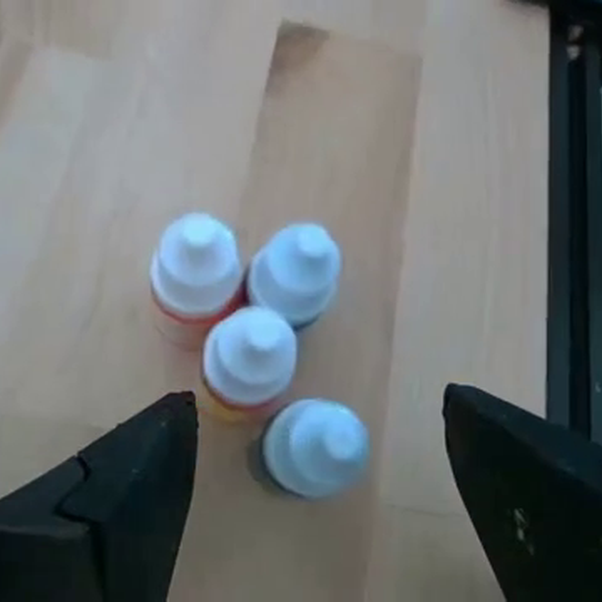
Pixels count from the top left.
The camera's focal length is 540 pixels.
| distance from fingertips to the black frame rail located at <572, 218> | 11 centimetres |
